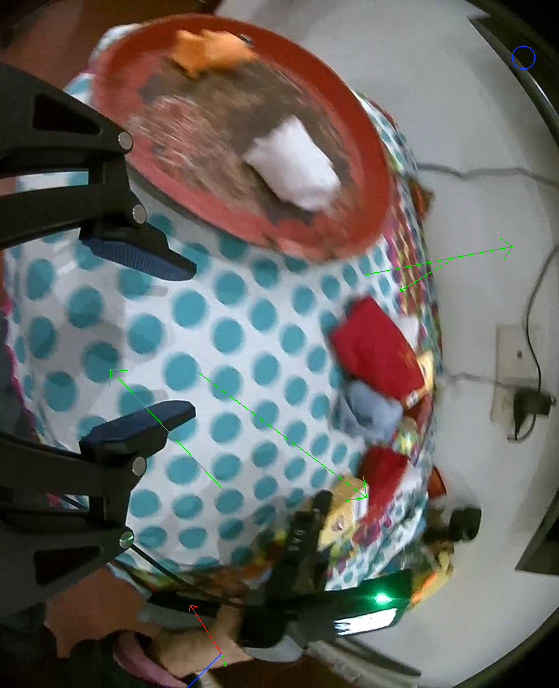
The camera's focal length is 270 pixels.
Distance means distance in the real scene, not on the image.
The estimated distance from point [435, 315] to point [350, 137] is 31.2 cm.
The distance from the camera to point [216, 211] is 13.2 cm.
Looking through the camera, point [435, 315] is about 37.7 cm away.
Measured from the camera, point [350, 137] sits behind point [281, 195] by 7.2 cm.
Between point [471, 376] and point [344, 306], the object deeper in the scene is point [471, 376].
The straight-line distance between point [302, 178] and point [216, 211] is 8.2 cm.
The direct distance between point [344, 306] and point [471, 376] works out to 31.9 cm.
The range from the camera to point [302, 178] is 16.8 cm.
